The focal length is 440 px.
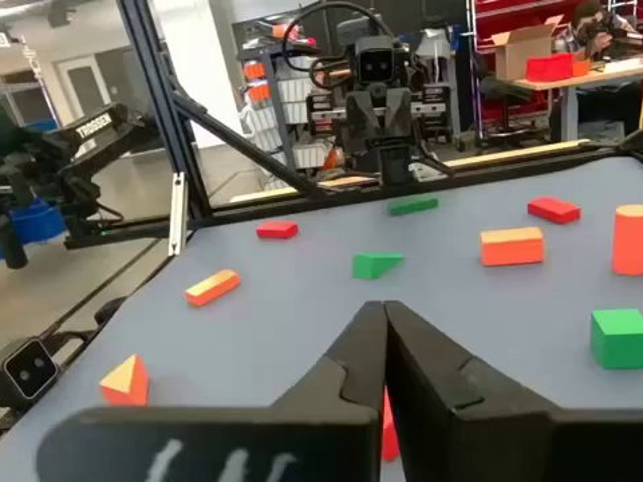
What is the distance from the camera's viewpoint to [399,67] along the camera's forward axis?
54.9 centimetres

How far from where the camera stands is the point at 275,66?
8.295 ft

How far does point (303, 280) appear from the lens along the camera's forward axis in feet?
1.682

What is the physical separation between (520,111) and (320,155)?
6.156 ft

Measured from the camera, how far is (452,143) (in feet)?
12.729

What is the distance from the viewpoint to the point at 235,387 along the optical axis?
0.365 m

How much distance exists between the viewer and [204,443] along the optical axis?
0.117 ft

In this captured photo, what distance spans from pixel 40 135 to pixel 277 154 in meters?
2.054

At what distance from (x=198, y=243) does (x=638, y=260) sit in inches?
22.90

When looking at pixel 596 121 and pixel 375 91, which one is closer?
pixel 375 91

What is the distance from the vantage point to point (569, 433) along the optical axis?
1.33 inches

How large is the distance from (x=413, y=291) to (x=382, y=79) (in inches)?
10.95

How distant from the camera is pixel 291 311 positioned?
45.6 cm

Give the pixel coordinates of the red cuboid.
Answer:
(387, 417)

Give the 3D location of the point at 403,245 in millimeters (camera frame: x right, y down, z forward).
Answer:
(104, 6, 545)

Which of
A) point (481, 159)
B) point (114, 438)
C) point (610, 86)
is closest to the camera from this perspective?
point (114, 438)

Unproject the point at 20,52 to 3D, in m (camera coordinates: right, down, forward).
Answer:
(-2.437, -1.527, 3.590)

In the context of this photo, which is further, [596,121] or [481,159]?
[596,121]
